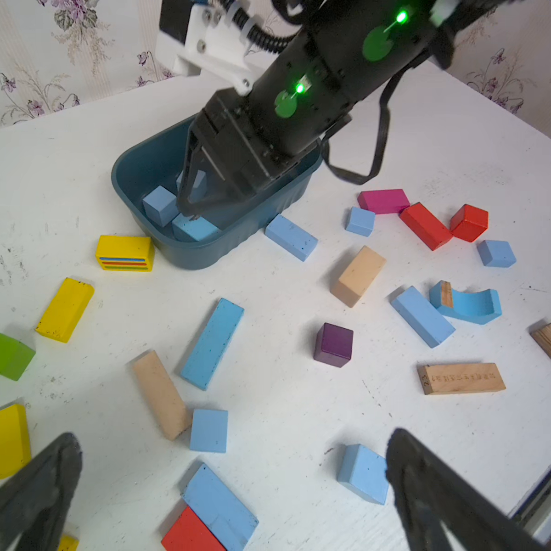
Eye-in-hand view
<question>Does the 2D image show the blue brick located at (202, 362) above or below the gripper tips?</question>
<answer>above</answer>
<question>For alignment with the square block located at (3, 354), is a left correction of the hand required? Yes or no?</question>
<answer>yes</answer>
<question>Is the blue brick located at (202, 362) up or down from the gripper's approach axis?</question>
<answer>down</answer>
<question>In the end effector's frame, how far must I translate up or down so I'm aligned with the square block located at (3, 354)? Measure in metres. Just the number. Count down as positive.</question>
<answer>0.103</answer>
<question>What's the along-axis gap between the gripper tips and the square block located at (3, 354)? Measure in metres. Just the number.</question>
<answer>0.157</answer>
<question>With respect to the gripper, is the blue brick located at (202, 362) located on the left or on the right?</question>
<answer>left</answer>
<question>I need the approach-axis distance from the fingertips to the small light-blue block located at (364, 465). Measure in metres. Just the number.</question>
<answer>0.094</answer>
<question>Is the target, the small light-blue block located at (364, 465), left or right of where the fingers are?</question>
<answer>right</answer>
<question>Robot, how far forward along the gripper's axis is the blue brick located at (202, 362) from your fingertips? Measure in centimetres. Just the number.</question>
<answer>16.9</answer>
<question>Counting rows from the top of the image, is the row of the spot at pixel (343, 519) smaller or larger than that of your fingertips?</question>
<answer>larger</answer>
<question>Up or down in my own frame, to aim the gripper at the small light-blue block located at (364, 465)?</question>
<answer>down</answer>
